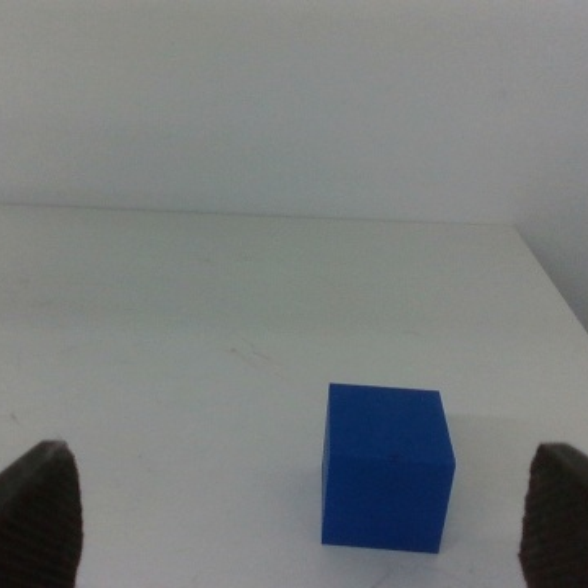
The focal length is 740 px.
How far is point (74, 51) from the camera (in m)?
0.592
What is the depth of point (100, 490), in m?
0.339
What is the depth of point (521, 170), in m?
0.628
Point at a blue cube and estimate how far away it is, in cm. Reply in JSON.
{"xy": [387, 466], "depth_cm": 28.6}
